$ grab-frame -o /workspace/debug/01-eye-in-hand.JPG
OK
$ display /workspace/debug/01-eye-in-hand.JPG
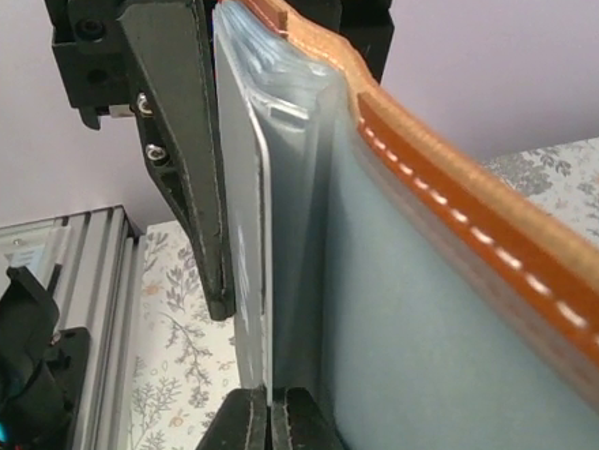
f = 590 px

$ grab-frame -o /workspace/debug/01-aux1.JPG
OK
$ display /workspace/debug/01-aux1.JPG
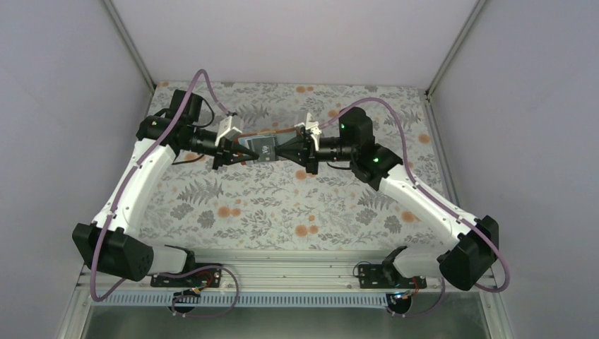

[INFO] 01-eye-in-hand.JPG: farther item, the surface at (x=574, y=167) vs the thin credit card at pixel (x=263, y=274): The surface at (x=574, y=167)
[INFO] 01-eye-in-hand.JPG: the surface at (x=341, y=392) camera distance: 90 mm
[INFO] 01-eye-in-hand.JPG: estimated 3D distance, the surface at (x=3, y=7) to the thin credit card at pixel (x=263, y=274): 612 mm
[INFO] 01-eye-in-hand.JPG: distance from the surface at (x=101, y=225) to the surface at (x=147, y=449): 330 mm
